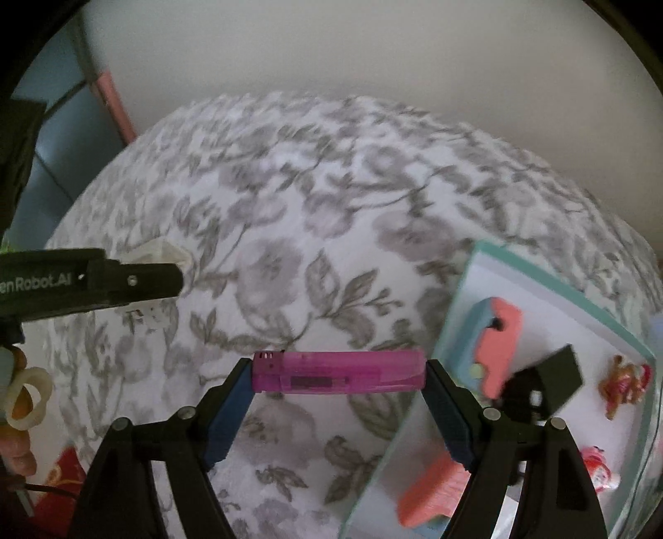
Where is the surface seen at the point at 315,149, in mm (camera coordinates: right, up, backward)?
(-26, 180, -285)

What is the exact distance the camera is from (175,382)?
17.0cm

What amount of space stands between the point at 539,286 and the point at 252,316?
0.24m

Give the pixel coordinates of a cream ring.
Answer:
[27, 398]

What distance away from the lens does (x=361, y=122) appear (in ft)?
1.04

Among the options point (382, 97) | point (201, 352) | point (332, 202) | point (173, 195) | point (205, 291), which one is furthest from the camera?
point (382, 97)

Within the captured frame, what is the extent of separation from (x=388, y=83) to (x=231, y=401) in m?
0.52

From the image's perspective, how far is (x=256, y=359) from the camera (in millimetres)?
110

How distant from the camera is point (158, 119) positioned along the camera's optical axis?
27.94 inches

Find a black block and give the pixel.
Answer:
(547,382)

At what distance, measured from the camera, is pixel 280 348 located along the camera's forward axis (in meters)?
0.18

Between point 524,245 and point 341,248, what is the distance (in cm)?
18.3

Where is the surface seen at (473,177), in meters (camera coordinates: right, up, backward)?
(0.152, 0.126, -0.232)

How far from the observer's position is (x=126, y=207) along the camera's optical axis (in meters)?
0.29

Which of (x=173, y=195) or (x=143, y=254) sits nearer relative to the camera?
(x=143, y=254)

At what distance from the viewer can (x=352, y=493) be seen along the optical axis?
0.425 ft

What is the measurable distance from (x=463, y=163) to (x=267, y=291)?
0.895ft

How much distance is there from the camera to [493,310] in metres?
0.16

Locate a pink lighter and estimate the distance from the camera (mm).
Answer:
(338, 372), 107 mm

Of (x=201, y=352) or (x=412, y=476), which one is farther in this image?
(x=201, y=352)

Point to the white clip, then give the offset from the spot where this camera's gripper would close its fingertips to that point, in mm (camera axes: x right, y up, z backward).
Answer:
(156, 253), offset (-106, 59, 9)
